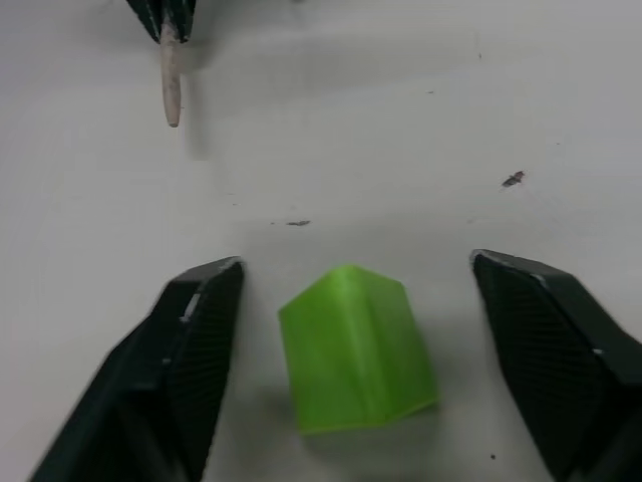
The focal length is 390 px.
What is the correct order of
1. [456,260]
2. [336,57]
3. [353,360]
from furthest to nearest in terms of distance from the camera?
[336,57]
[456,260]
[353,360]

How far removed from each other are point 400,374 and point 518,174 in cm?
6.8

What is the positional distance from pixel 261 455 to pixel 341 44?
121 mm

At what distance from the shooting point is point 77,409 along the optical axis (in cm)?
6.0

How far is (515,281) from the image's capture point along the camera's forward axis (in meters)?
0.081

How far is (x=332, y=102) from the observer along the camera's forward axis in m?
0.120

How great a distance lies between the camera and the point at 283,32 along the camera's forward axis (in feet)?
0.438

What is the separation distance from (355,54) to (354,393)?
105 millimetres

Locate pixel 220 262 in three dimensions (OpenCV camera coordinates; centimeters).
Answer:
(-2.5, 0.6, 9.8)

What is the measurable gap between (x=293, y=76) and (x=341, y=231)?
5.6 cm

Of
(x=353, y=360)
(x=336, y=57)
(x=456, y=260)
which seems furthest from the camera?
(x=336, y=57)

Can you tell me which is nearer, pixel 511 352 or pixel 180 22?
pixel 511 352

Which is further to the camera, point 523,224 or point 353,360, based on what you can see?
point 523,224

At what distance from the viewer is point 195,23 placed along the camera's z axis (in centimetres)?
13.7

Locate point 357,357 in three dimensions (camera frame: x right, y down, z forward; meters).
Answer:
(0.007, 0.022, 0.071)

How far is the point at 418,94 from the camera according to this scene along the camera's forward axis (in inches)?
4.73

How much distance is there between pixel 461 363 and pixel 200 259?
0.226ft

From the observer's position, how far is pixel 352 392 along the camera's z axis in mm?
71

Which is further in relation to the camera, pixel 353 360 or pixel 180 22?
pixel 180 22

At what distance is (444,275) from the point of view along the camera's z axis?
9.9cm

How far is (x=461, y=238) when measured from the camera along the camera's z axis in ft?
0.335

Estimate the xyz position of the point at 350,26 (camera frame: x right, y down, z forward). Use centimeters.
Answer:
(1.0, -7.2, 13.3)

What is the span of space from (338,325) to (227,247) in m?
0.042
